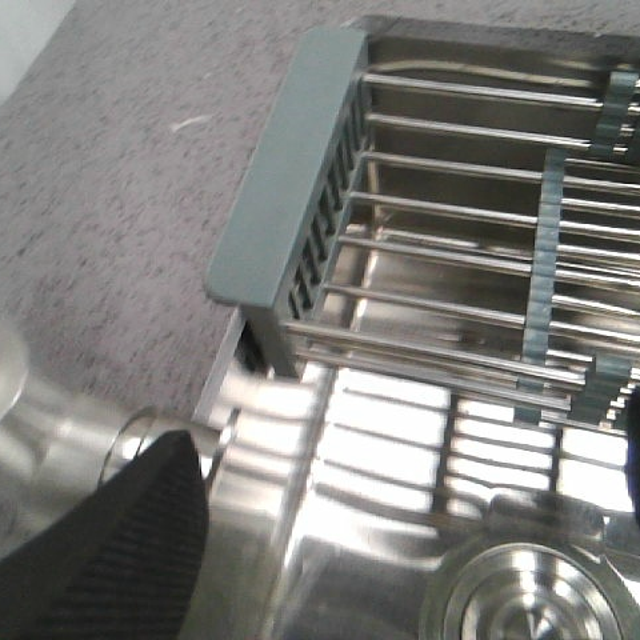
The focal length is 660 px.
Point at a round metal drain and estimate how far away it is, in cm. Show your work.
Pixel: (522, 590)
Edge pixels: (435, 591), (602, 591)
Apparent size = 602 - 435 = 167 px
Actual size ~ 9.1 cm
Distance = focal length * actual size / apparent size = 660 * 9.1 / 167 = 36.0 cm
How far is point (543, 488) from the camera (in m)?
0.401
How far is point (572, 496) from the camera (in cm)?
39.6
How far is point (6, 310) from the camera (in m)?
0.308
